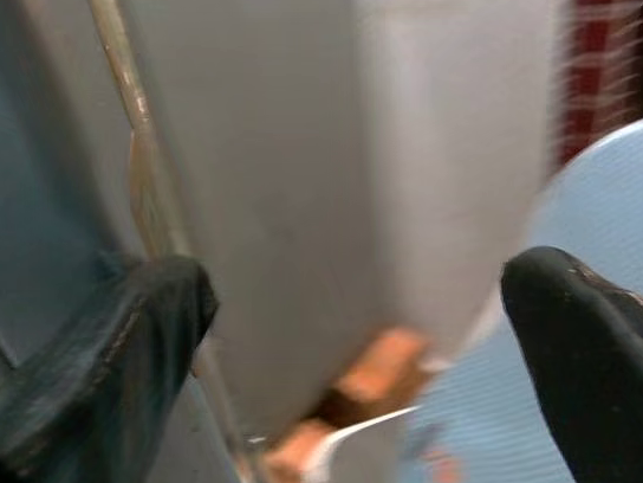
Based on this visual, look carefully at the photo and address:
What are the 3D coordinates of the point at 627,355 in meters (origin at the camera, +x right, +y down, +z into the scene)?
(0.042, 0.016, 0.066)

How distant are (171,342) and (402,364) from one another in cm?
86.2

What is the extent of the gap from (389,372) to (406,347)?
2.45 inches

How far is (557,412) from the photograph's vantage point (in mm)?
85

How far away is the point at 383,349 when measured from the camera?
91.4 cm

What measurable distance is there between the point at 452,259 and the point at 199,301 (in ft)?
2.749

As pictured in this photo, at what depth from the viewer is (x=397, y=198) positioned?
2.894 feet

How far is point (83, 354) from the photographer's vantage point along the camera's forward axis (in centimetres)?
6.3

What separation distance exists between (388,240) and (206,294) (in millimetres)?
783

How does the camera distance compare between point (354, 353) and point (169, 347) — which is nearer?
point (169, 347)

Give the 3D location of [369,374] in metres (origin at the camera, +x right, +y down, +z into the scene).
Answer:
(0.088, 0.244, 0.881)

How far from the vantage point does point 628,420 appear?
0.216ft

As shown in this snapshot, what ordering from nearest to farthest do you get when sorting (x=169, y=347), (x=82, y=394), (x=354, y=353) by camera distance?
(x=82, y=394), (x=169, y=347), (x=354, y=353)

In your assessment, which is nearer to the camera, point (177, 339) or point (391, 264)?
point (177, 339)

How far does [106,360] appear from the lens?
64 millimetres

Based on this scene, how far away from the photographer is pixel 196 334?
97 millimetres

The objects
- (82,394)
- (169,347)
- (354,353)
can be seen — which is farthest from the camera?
(354,353)

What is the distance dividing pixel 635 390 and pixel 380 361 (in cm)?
86.1

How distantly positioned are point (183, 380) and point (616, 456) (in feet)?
0.242

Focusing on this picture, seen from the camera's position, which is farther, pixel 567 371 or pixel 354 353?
pixel 354 353

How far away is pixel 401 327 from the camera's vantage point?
935mm

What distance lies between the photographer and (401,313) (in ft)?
3.037

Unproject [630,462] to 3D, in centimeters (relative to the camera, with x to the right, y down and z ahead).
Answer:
(4.2, 3.0, 6.6)
